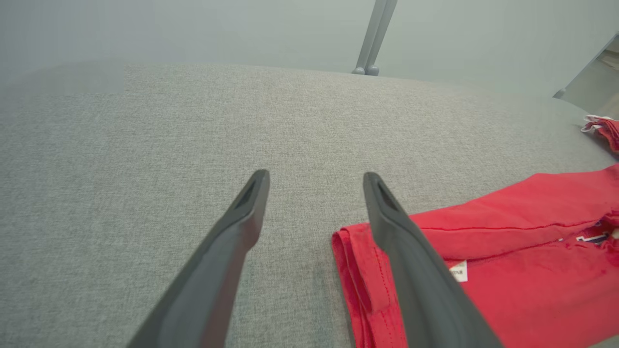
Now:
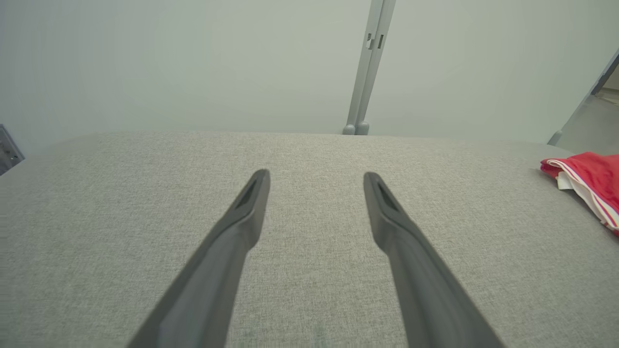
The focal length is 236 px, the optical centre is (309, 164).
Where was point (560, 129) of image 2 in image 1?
[564, 88]
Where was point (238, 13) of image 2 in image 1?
out of view
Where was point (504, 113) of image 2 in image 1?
[515, 65]
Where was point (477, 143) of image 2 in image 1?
[497, 92]
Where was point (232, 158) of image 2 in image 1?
[252, 91]
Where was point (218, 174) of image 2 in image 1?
[240, 107]
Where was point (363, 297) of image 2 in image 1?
hidden
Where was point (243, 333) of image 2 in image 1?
[298, 266]
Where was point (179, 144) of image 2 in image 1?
[189, 73]
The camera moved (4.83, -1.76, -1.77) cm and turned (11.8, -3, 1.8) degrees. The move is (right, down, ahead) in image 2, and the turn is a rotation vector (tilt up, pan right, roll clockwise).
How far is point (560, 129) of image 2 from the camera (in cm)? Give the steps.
Match in image 1: (564, 88)
Lens distortion: too large to triangulate
Depth by eye ≈ 93.1 cm
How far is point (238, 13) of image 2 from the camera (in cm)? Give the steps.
Match in image 1: out of view, so can't triangulate
Depth by eye ≈ 52.2 cm
